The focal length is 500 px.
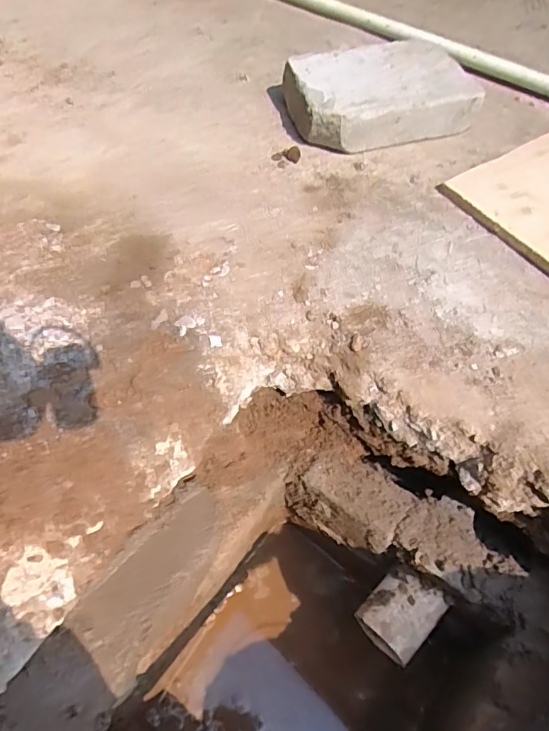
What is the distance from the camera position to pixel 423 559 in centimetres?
66.0

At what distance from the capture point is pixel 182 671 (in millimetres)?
834

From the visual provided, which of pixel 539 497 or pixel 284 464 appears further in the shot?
pixel 284 464

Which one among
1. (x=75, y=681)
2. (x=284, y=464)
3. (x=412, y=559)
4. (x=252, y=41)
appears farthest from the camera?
(x=252, y=41)

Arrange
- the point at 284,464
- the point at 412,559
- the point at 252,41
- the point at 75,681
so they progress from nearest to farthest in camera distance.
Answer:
the point at 75,681 → the point at 412,559 → the point at 284,464 → the point at 252,41

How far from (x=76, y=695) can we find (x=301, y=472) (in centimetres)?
37.8

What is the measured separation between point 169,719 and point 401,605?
0.429 metres

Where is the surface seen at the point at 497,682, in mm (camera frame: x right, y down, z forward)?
(262, 372, 585)

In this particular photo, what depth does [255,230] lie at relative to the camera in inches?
29.90

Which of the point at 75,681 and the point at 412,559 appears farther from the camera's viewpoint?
the point at 412,559

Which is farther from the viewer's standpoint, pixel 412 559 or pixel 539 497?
pixel 412 559

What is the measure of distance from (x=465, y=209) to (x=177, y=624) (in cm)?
74.6

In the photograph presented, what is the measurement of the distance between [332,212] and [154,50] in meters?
0.604

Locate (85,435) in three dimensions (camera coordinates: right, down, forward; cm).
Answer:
(-21.2, 7.9, 56.0)

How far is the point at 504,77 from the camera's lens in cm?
103.6

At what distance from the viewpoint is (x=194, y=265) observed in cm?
71.2

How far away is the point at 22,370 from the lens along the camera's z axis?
60.1 cm

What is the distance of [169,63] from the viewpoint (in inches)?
40.20

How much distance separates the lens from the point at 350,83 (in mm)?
864

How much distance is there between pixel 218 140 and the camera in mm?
886

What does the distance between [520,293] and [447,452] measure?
0.265m

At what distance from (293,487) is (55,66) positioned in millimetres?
959

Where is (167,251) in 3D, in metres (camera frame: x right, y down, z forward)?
(-0.156, -0.167, 0.730)
